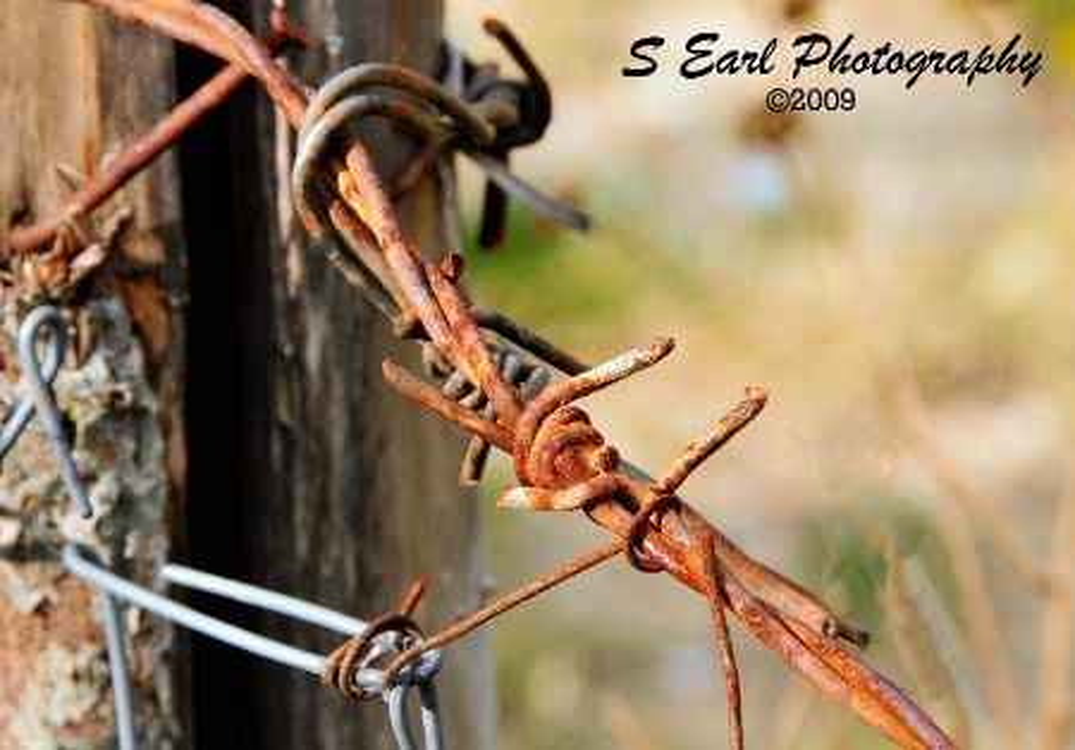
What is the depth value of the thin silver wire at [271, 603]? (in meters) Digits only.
0.576

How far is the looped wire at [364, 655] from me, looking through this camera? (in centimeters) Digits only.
56.8

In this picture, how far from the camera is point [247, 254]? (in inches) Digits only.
25.3

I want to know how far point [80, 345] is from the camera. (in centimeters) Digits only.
61.8

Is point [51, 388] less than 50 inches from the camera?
yes

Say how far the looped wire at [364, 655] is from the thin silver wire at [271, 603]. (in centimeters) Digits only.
2.3

